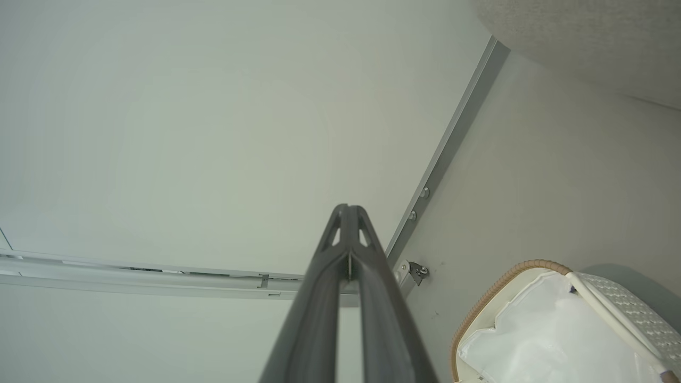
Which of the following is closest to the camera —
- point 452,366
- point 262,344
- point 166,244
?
point 452,366

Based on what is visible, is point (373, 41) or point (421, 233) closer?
point (373, 41)

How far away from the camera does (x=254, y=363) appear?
2.124 feet

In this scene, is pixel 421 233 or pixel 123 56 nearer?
pixel 123 56

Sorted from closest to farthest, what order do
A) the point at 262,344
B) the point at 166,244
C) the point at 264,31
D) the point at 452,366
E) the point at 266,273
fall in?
the point at 452,366, the point at 264,31, the point at 262,344, the point at 166,244, the point at 266,273

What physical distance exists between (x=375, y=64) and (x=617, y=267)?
22.00 inches

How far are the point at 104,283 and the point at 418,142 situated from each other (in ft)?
3.086

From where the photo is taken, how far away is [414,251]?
89.4 centimetres

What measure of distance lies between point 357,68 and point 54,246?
977 millimetres

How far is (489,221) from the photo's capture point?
60.5cm

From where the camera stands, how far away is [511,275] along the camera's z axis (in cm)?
37.6

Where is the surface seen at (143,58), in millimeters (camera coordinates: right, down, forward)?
(-395, -265, 508)

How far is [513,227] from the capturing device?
54.4cm

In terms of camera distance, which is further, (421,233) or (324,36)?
(421,233)

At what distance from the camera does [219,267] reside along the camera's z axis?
864 millimetres

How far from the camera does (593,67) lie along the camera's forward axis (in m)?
0.223

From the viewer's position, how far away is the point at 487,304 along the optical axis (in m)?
0.417

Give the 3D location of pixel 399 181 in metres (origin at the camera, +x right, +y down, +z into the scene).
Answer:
(0.175, -0.025, 0.771)

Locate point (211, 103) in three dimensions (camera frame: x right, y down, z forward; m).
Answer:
(-0.289, -0.194, 0.579)

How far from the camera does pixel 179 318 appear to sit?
67.6cm

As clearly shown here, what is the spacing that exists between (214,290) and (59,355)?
346 mm

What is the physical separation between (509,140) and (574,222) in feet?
0.741

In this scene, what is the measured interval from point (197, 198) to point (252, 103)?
0.308 m
